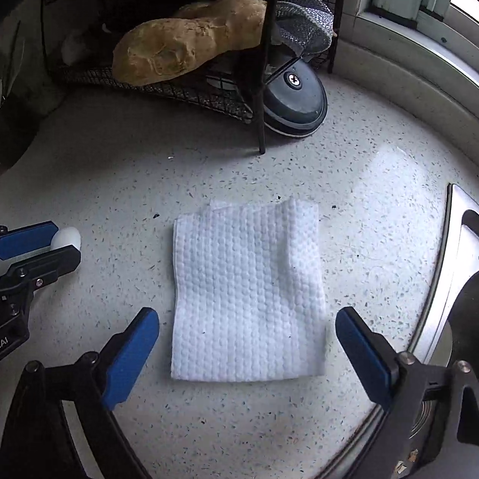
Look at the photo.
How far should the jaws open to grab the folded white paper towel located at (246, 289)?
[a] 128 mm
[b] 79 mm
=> b
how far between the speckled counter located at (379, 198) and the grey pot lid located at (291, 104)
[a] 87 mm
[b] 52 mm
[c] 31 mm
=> a
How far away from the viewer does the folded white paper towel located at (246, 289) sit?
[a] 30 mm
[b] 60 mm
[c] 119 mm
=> c
